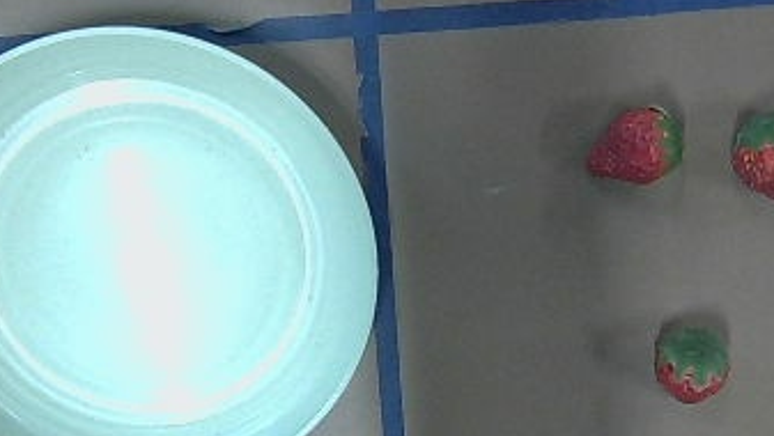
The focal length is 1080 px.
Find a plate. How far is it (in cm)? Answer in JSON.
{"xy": [129, 262], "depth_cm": 45.1}
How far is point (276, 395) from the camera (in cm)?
46.3
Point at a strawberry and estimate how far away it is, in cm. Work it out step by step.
Pixel: (641, 148)
Opposite edges: (598, 144), (680, 144)
Apparent size = 680 - 598 = 82 px
True size ~ 3.3 cm
Depth = focal length * true size / apparent size = 1080 * 3.3 / 82 = 43.5 cm
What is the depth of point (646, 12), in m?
0.439
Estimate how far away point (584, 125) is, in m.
0.451
